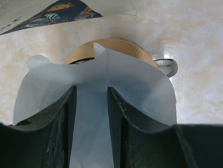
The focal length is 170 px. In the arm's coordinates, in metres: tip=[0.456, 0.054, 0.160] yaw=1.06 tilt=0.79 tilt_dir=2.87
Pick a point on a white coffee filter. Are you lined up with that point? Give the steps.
White coffee filter: at (134, 87)
Where the gripper would land if lowered vertically: (92, 89)
Gap right in the image ≈ 0.037 m
Gap up in the image ≈ 0.003 m
Image right, in the arm's axes = (cos(yaw), sin(yaw)) = (cos(1.06), sin(1.06)) = (0.489, 0.872)
Image up, in the arm's axes = (-sin(yaw), cos(yaw)) = (-0.872, 0.489)
Move = gap right × image right + gap up × image up = 0.037 × (0.489, 0.872) + 0.003 × (-0.872, 0.489) = (0.015, 0.034) m
Goal = tip + move = (0.456, 0.054) + (0.015, 0.034) = (0.471, 0.088) m
Distance to move = √(0.015² + 0.034²) = 0.037 m
Lined up (within 0.02 m)? 0.037 ≥ 0.02, so no
